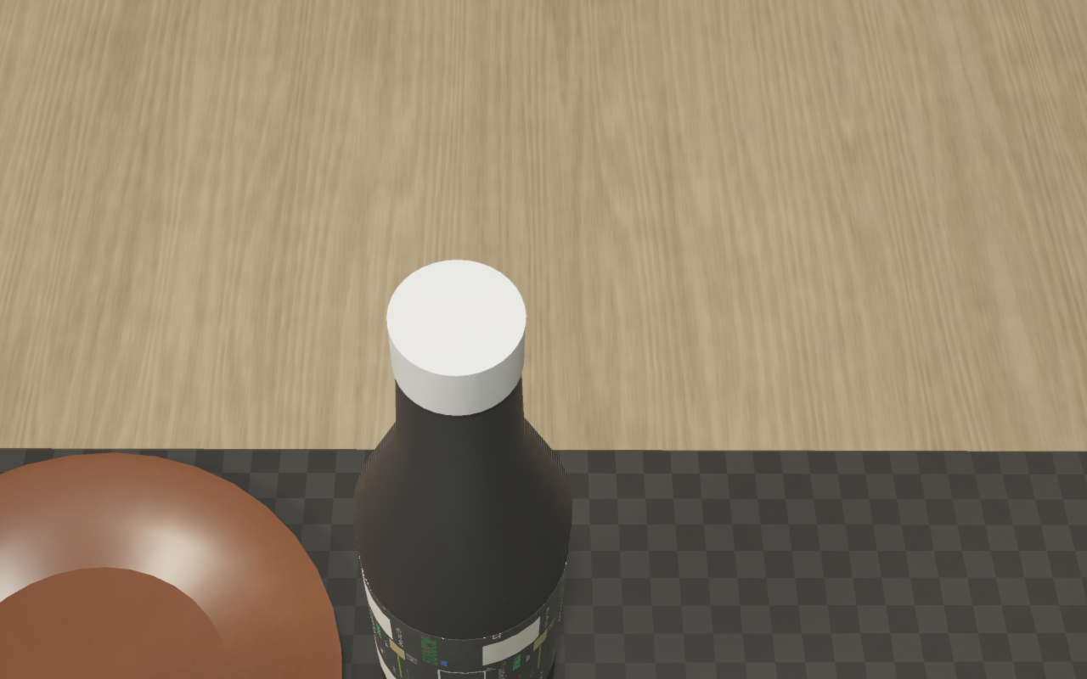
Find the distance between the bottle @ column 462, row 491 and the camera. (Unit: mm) 336 mm
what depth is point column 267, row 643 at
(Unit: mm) 487 mm
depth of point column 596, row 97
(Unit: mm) 1830 mm
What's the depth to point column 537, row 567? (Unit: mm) 364 mm
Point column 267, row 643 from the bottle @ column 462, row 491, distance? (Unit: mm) 184 mm
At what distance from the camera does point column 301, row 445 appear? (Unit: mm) 1538 mm
